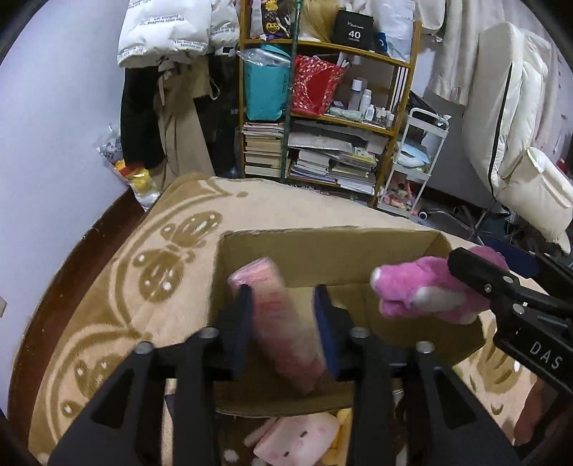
The point at (318, 108) is how far from the camera, in meters? 0.784 m
The point at (210, 195) is how far from the camera, in meters? 0.425 m
The point at (316, 131) is how far from the camera, in meters? 0.912 m
